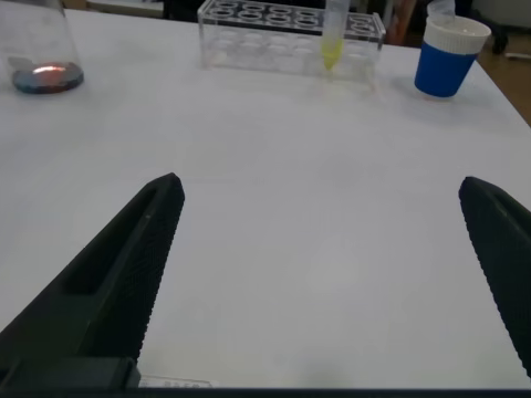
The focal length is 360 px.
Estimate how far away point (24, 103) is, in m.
0.395
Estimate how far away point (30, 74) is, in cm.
38.9
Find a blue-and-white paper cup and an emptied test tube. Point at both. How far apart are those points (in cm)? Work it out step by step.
Blue-and-white paper cup: at (456, 37), depth ≈ 42.1 cm
Emptied test tube: at (337, 17), depth ≈ 44.6 cm
Gap in the image plane ≈ 14.2 cm
Depth gap = 44.6 - 42.1 = 2.5 cm
Distance = √(gap in the image plane² + depth gap²) = √(14.2² + 2.5²) = 14.4 cm
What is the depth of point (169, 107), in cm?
41.6
